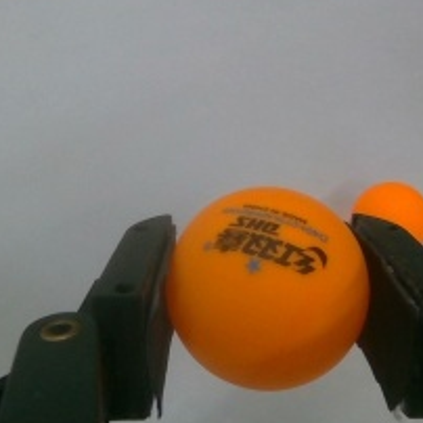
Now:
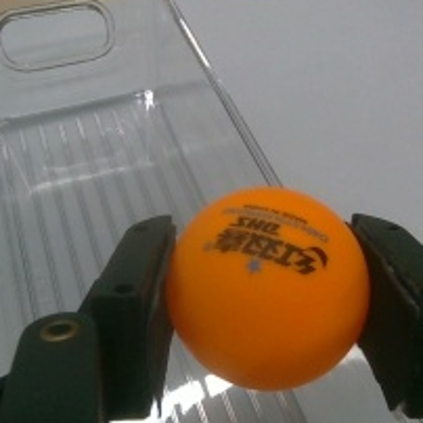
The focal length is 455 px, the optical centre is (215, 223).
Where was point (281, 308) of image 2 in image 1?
moved
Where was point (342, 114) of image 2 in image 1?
[63, 148]
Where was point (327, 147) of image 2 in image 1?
[42, 190]
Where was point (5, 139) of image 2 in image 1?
out of view
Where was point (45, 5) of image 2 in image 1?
out of view
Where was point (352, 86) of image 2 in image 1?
[78, 114]
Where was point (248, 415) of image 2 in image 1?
out of view
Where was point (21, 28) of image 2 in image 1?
out of view
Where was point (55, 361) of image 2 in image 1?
on the gripper
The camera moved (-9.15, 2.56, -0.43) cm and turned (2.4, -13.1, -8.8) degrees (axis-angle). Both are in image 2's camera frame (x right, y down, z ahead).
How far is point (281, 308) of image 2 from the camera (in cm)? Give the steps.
Same point in image 1: it moved, so can't triangulate
Estimated depth ≈ 6.8 cm
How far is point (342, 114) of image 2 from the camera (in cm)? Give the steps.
Same point in image 1: (63, 148)
Lens distortion: small
Corrected for the turn = (63, 148) rotated by (-2.4, 13.1, 8.8) degrees = (183, 157)
Disparity in x = 183 − 342 = -159 px
Pixels from centre = 183 − 215 = -32 px
Depth = (focal length × move right − pixels from centre × move ahead) / disparity = (455 × (-9.15) − (-32) × (-0.43)) / (-159) = (-4163.25 − 13.76) / (-159) = -4177.01 / (-159) = 26.3 cm
